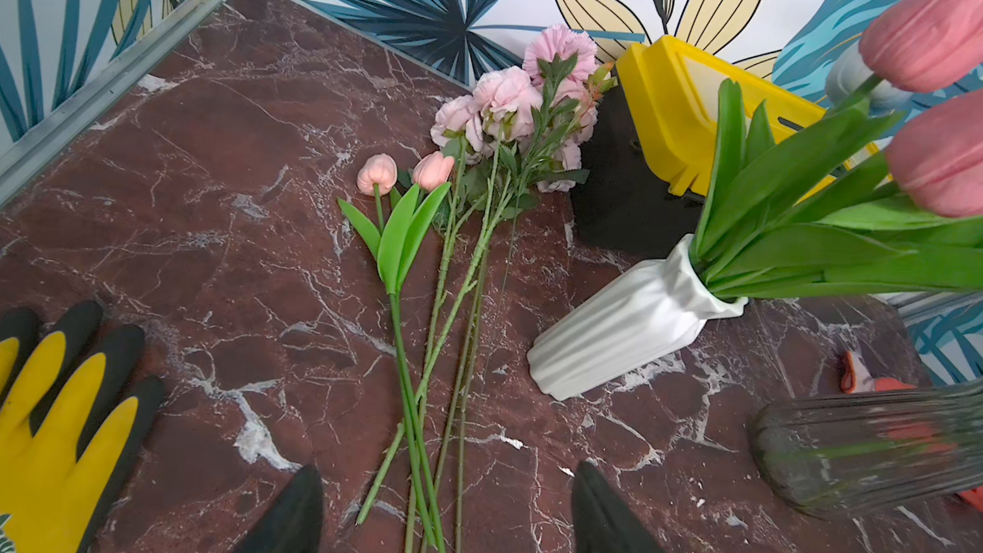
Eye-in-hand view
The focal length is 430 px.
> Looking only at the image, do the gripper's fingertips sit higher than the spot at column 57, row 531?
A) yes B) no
A) yes
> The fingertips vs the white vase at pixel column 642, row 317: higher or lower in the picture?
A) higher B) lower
B) lower
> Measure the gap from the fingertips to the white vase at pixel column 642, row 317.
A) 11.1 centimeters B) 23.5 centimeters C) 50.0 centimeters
B) 23.5 centimeters
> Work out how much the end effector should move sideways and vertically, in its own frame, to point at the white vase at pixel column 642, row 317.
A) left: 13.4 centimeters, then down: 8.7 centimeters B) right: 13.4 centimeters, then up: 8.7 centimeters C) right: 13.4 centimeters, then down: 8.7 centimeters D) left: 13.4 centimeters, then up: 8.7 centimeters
C) right: 13.4 centimeters, then down: 8.7 centimeters
